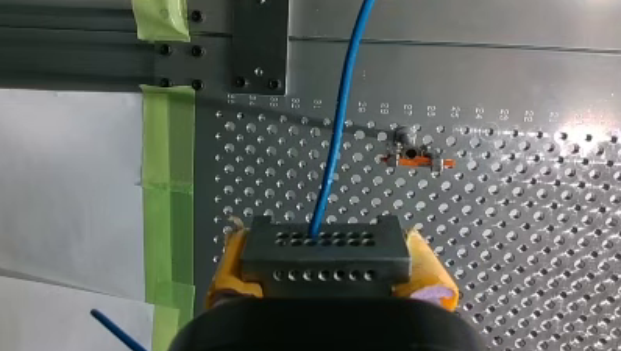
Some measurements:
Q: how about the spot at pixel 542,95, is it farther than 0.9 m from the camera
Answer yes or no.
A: No
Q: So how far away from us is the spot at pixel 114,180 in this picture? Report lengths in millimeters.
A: 461 mm
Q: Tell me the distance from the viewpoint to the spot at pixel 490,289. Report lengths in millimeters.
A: 425 mm
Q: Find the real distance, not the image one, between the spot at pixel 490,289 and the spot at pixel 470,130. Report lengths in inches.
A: 5.8 in
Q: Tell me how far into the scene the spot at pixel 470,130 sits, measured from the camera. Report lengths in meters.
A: 0.405 m
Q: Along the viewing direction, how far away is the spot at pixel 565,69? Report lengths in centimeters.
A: 38.7 cm
